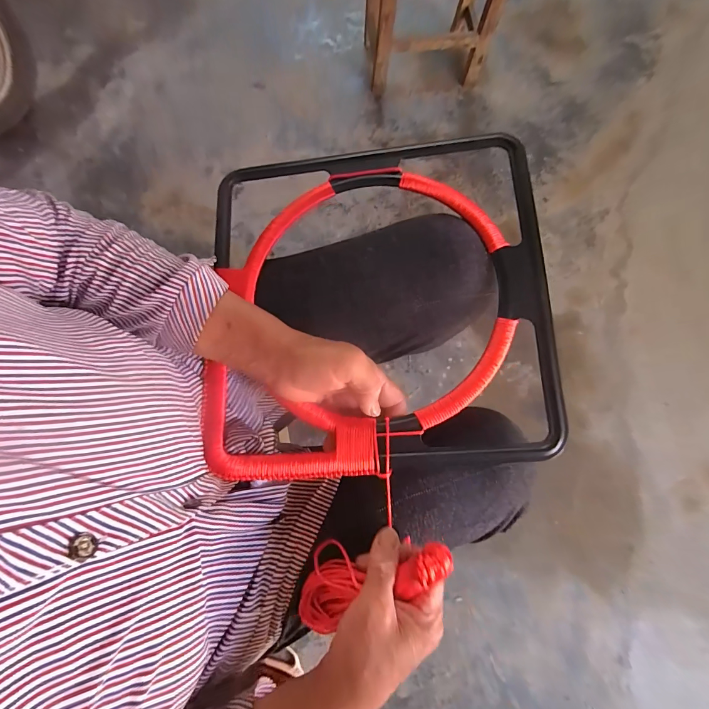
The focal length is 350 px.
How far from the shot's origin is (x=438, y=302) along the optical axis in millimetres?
340

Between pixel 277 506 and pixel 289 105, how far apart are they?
1026 millimetres

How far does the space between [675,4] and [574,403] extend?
1.30m

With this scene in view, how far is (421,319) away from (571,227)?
0.74 m

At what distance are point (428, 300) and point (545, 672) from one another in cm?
77.9

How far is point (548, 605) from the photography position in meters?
0.69

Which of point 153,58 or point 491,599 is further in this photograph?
point 153,58

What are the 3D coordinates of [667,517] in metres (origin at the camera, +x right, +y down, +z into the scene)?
(0.631, 0.328, 0.712)

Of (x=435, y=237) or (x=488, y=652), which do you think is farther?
(x=488, y=652)

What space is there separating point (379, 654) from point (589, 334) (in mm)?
812

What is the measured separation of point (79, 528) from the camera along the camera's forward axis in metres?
0.20

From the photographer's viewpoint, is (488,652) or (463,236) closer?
(463,236)

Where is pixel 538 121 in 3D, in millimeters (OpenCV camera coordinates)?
(482, -611, 929)

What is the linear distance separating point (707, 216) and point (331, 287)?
1.09 m

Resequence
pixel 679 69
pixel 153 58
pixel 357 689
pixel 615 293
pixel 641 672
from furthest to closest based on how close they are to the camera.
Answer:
pixel 679 69 > pixel 153 58 > pixel 615 293 > pixel 641 672 > pixel 357 689

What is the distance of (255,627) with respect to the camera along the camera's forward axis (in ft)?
1.01

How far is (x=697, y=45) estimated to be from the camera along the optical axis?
1.07m

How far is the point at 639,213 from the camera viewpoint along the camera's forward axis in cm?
87.2

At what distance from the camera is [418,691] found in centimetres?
64.7

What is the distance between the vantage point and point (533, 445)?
30.9cm

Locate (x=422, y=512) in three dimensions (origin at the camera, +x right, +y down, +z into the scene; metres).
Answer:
(0.067, 0.155, 0.348)

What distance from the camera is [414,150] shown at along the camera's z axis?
1.228 feet

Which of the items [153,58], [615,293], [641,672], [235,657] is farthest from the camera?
[153,58]
